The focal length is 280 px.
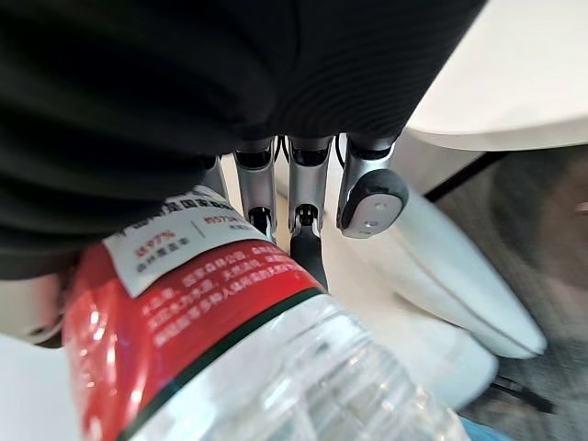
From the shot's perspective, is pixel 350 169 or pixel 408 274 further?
pixel 408 274

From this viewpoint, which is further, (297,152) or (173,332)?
(297,152)

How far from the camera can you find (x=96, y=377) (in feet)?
0.201

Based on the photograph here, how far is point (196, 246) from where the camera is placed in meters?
0.066

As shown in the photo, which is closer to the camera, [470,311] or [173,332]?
[173,332]

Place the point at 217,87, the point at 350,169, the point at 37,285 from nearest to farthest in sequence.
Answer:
the point at 217,87 < the point at 37,285 < the point at 350,169

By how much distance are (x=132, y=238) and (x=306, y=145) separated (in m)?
0.074

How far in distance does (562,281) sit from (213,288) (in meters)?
0.738

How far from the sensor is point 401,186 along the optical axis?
0.113 metres

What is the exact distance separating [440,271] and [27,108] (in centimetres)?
39.3

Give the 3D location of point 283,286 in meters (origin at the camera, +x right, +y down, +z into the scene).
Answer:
(-0.001, 0.013, 0.064)

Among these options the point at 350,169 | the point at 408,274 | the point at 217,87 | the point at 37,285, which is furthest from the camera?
the point at 408,274

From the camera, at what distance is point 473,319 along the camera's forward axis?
0.361m

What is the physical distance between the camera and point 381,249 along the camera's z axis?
1.062 feet

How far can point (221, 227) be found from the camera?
0.072 metres

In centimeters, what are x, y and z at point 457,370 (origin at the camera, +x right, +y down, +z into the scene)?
(24.6, 20.0, 39.4)

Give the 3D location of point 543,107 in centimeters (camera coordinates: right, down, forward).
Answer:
(13.6, -6.5, 14.3)

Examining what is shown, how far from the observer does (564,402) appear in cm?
45.2

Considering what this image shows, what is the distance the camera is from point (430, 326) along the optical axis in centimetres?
37.5

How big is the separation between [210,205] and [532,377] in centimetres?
69.9

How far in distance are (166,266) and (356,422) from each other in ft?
0.168

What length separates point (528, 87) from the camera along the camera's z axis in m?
0.157

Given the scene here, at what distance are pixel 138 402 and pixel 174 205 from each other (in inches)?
1.77
